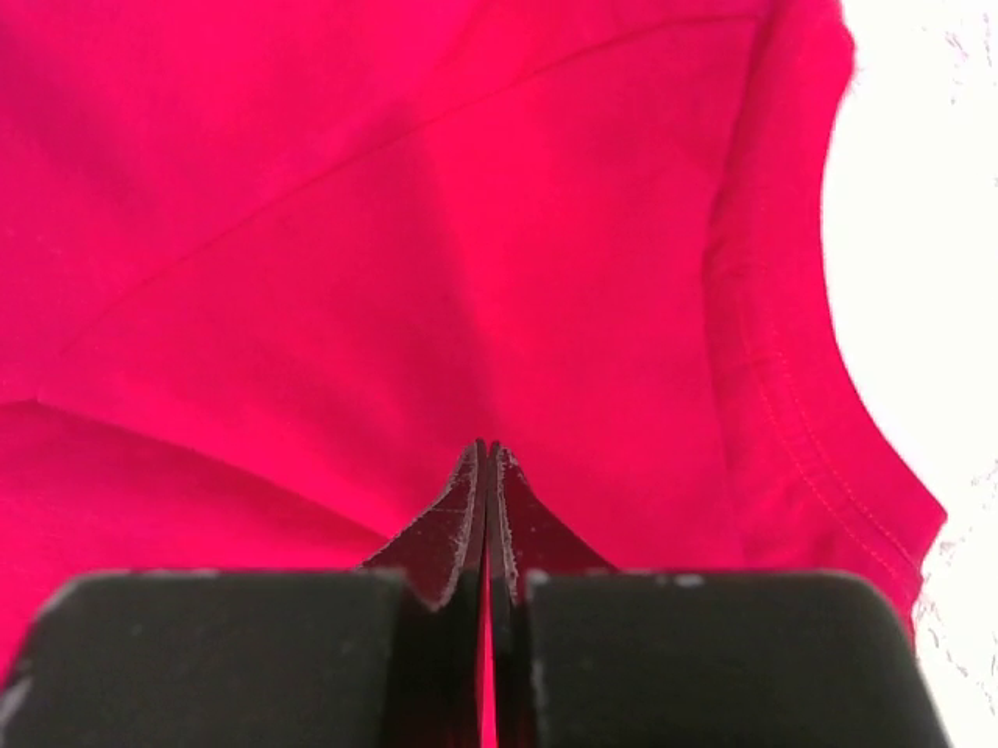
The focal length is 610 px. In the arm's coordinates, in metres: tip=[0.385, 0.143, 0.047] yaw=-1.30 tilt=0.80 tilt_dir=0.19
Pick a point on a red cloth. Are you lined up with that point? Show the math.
Red cloth: at (323, 245)
Where the gripper would land if lowered straight down: (480, 437)
Offset right in the image: about -0.044 m
Offset up in the image: about 0.056 m
Image right, in the arm's axes = (cos(yaw), sin(yaw)) = (cos(-1.30), sin(-1.30)) = (0.267, -0.964)
Image up, in the arm's axes = (-sin(yaw), cos(yaw)) = (0.964, 0.267)
Move = offset right * image right + offset up * image up = -0.044 * (0.267, -0.964) + 0.056 * (0.964, 0.267) = (0.042, 0.057) m
Goal = tip + move = (0.385, 0.143) + (0.042, 0.057) = (0.427, 0.200) m
Distance to move = sqrt(0.042^2 + 0.057^2) = 0.071 m
Lined up (within 0.02 m)? 0.071 >= 0.02, so no
